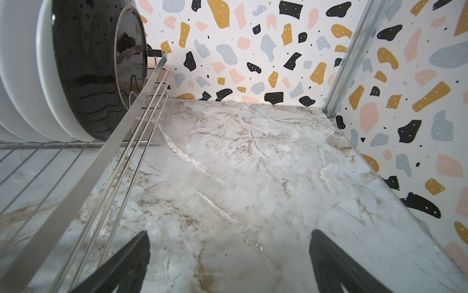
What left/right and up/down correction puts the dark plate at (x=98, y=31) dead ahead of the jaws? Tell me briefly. You'd go 13.6 cm to the left and 11.1 cm up.
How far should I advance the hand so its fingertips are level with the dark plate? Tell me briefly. Approx. 14.3 cm.
